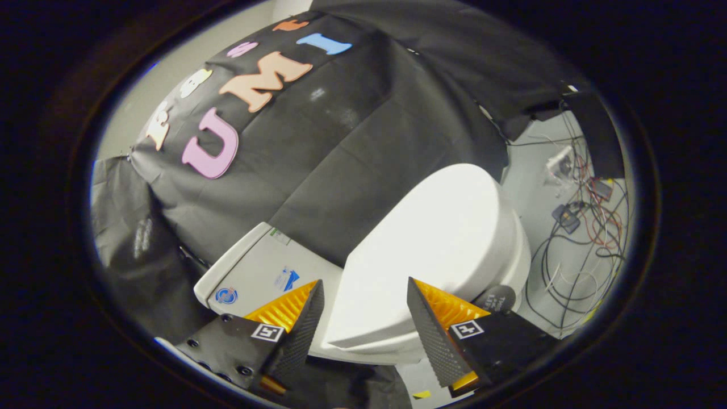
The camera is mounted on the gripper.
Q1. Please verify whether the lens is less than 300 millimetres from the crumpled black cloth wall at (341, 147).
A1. nope

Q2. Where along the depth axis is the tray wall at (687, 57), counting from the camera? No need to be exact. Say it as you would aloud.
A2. not found

